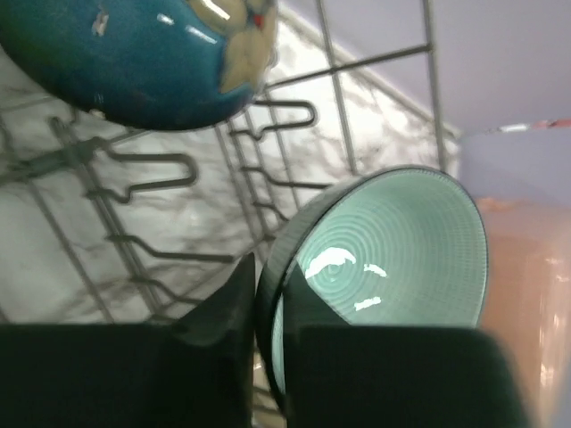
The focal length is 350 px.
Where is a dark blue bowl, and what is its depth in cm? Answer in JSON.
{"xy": [153, 64], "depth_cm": 12.6}
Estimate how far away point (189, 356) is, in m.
0.046
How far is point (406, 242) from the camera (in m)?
0.170
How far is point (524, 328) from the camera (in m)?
0.309
